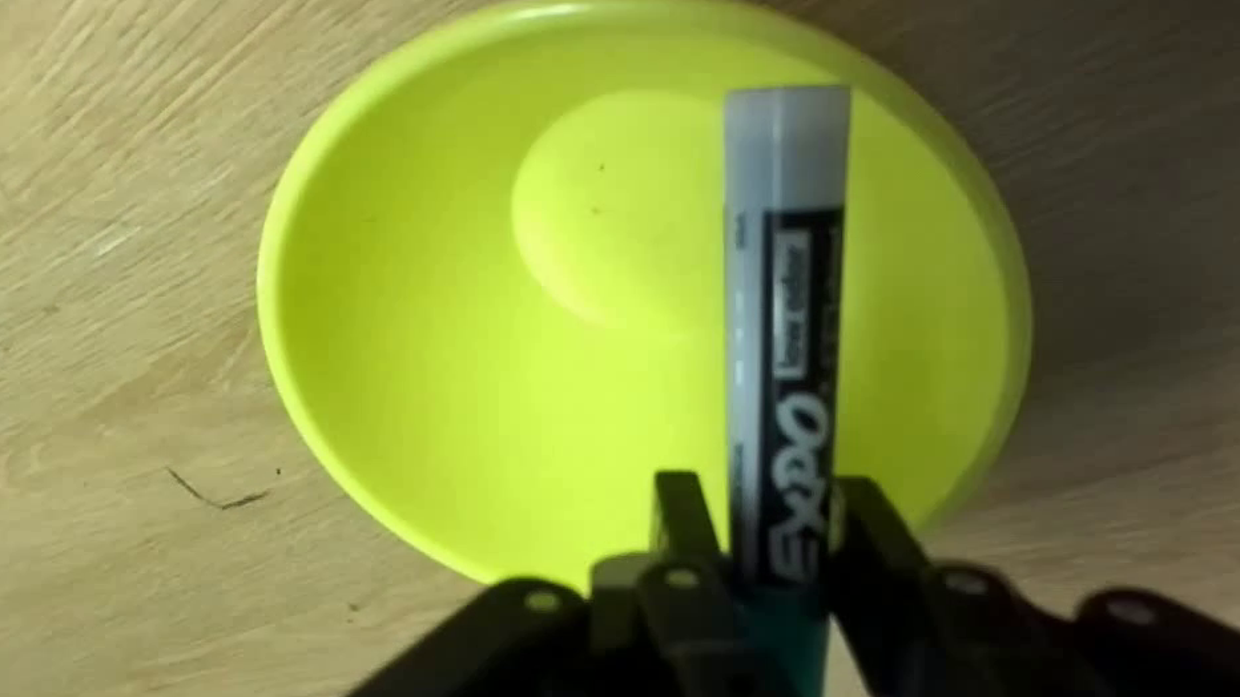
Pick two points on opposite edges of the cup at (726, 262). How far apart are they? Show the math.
Real size ≈ 16.7 cm
Endpoints: (262, 336), (1009, 218)
Size in pixels = √((1009 - 262)² + (336 - 218)²) = 756 px
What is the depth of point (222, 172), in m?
0.281
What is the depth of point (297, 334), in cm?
24.1
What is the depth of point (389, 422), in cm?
27.0
